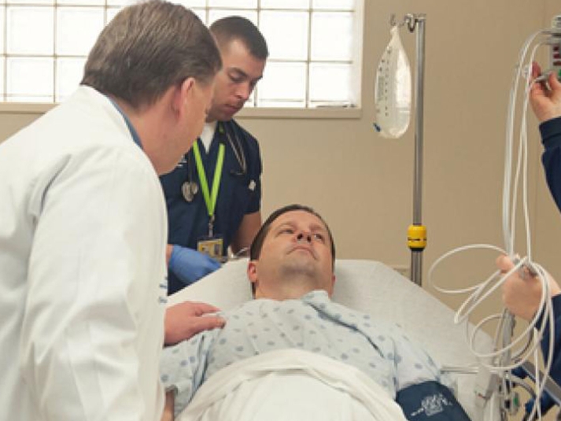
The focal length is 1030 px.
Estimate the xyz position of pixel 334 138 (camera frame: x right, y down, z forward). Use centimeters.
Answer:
(23, -30, 432)

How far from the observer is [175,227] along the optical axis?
10.7 ft

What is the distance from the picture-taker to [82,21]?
4475mm

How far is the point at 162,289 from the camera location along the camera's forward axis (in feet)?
5.14

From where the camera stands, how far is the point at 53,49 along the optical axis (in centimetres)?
450

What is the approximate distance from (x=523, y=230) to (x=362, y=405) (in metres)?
2.35

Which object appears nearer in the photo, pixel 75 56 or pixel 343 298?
pixel 343 298

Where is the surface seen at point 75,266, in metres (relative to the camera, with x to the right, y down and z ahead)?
(-0.27, 0.07, 1.33)

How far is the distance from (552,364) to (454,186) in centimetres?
260

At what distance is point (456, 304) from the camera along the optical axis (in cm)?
442

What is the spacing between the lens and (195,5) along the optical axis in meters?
4.47

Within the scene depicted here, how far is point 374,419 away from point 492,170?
2377 millimetres

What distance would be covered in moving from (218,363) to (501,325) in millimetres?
709

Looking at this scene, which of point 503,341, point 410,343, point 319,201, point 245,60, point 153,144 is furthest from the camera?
point 319,201

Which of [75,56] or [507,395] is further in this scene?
[75,56]

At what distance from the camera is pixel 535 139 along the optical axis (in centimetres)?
435

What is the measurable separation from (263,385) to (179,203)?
1.16 metres

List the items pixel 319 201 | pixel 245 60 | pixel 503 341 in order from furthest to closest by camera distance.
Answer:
pixel 319 201 → pixel 245 60 → pixel 503 341

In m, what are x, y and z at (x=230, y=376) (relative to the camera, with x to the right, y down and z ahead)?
(-0.11, 0.36, 2.26)

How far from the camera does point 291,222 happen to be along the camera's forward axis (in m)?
2.95

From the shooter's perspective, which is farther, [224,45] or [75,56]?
[75,56]

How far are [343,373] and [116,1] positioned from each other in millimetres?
2706

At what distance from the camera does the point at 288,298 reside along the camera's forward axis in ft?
9.21
